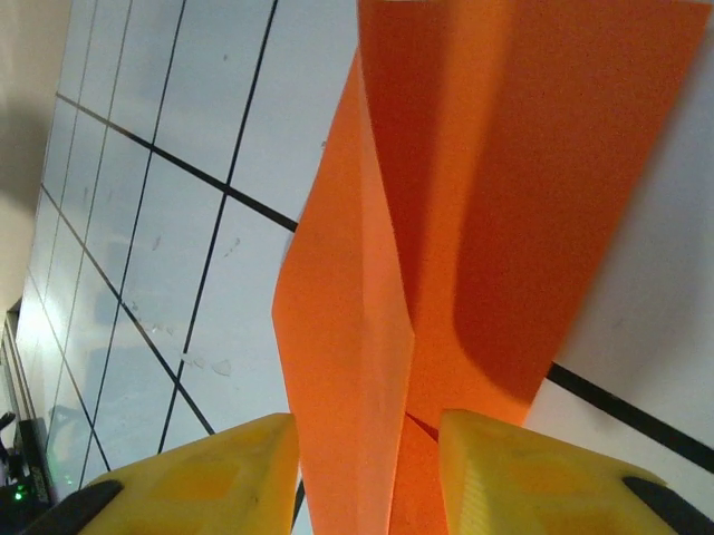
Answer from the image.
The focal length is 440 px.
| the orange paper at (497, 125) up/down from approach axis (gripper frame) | up: 0.057 m |
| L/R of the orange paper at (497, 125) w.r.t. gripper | right |
